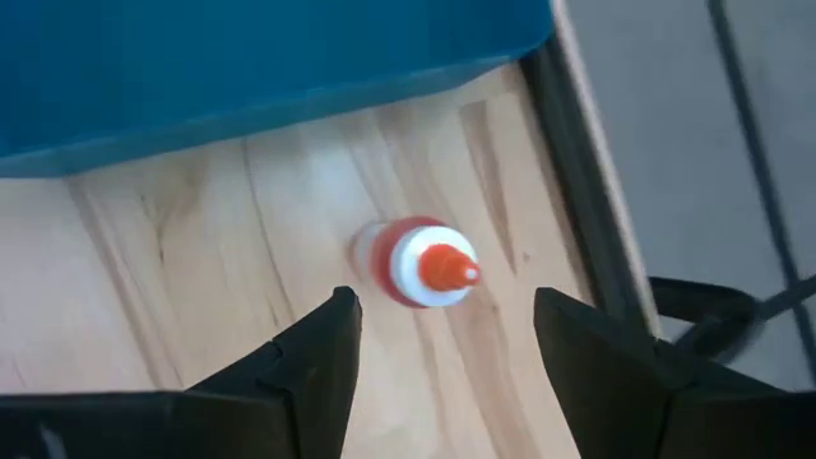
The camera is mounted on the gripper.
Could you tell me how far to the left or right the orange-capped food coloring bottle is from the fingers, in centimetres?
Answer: left 0.9 cm
